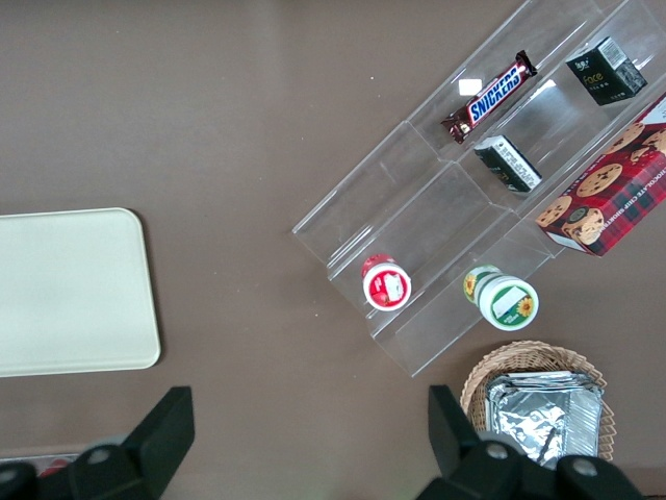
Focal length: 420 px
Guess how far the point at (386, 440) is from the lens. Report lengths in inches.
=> 26.5 in
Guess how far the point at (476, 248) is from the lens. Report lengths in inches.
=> 23.7 in
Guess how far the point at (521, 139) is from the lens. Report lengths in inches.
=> 23.1 in
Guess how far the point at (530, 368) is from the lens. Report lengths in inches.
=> 24.8 in
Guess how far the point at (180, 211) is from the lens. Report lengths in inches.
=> 24.4 in
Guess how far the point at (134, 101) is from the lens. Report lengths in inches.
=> 23.3 in
